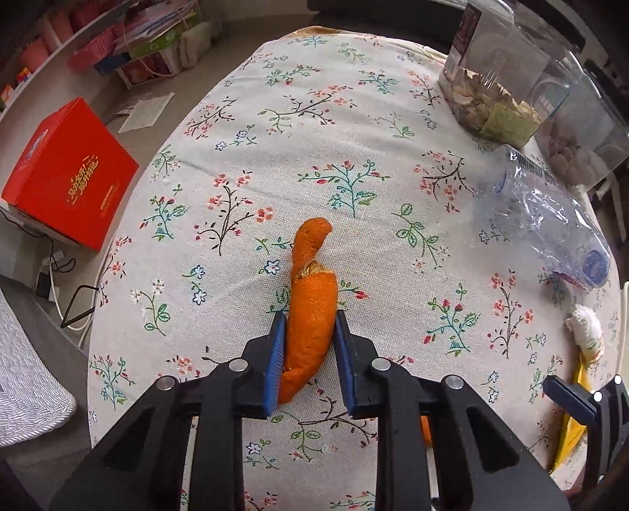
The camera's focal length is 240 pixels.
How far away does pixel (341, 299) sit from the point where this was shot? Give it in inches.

The camera is 5.0 in from pixel (341, 299).

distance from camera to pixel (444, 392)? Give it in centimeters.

Its depth is about 6.1 cm.

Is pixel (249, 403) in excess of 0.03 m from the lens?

yes

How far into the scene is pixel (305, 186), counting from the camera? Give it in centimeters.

The camera is 14.6 cm from pixel (305, 186).

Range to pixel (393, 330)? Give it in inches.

The depth is 4.8 in.

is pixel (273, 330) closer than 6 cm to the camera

no

